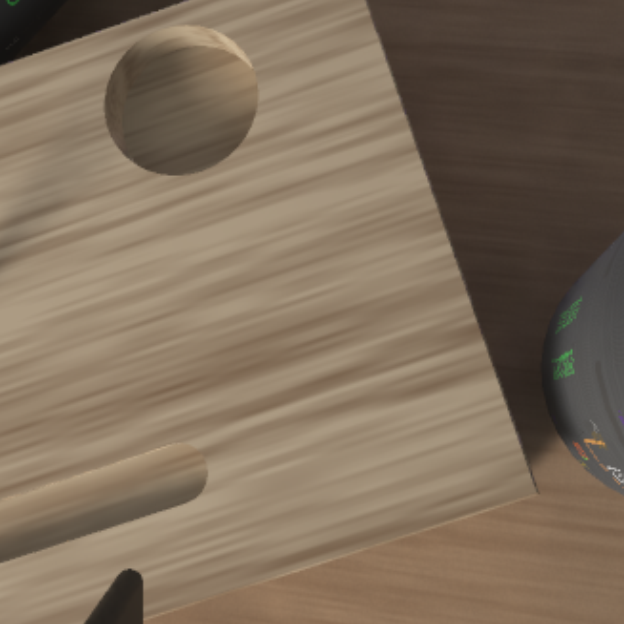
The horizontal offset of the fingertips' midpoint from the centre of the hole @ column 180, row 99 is 11.7 centimetres.
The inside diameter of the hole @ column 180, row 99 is 3.7 centimetres.
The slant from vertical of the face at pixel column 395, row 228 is 90 degrees.
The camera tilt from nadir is 11 degrees.
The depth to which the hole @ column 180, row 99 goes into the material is 1.2 centimetres.
